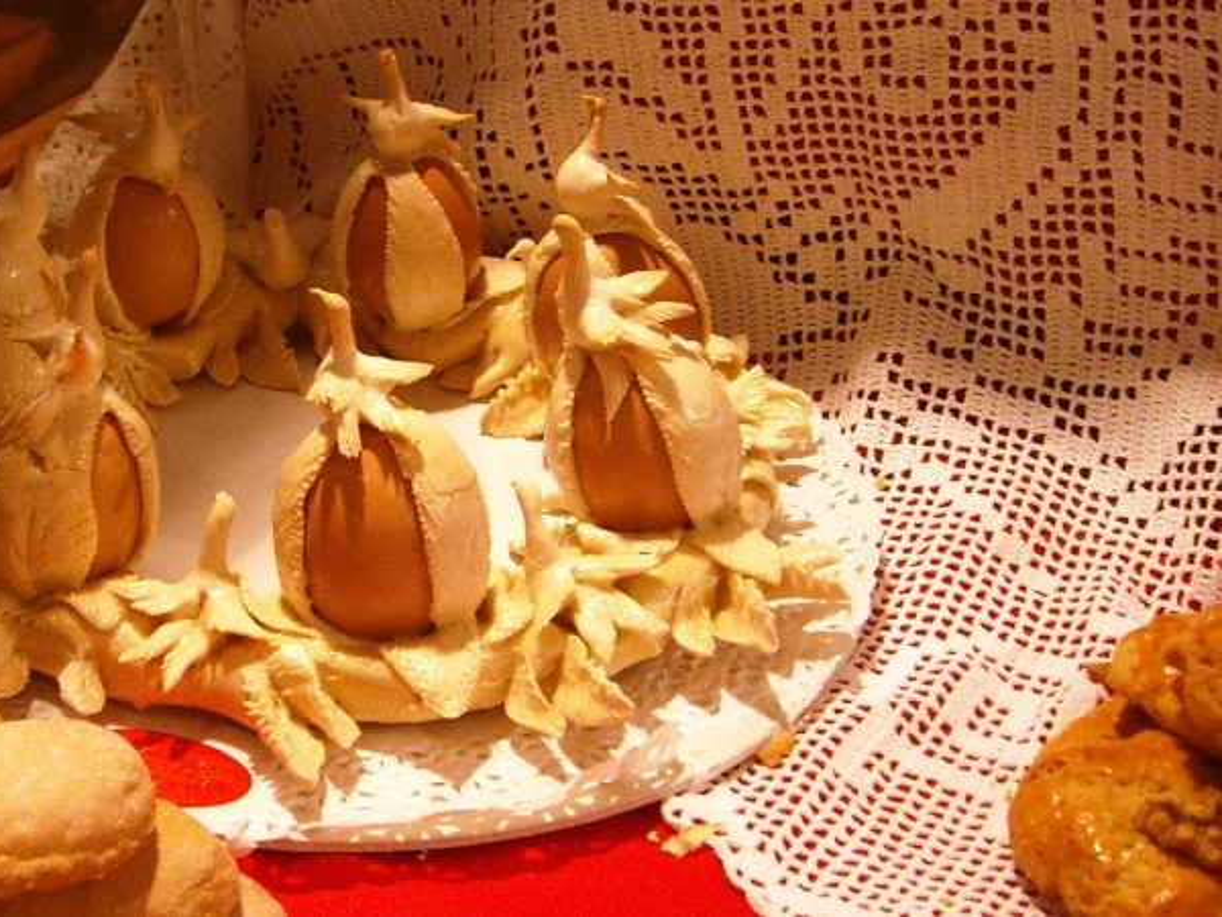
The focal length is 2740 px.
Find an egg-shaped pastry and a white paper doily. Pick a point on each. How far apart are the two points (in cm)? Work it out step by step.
Egg-shaped pastry: pixel (64, 469), depth ≈ 71.0 cm
White paper doily: pixel (392, 759), depth ≈ 70.7 cm
Offset across the image ≈ 11.3 cm
Depth offset = 71.0 - 70.7 = 0.3 cm
Total distance = sqrt(offset across the image^2 + depth offset^2) = sqrt(11.3^2 + 0.3^2) = 11.3 cm
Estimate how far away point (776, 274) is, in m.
0.88
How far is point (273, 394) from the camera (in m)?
0.86
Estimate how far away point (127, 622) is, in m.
0.72
